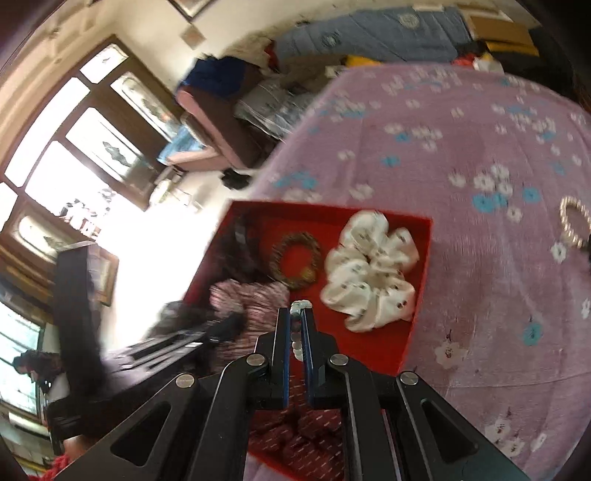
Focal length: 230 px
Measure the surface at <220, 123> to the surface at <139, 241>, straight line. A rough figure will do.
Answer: 1.9 m
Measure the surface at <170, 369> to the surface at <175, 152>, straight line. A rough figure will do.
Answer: 2.6 m
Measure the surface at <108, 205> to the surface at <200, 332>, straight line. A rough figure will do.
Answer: 3.6 m
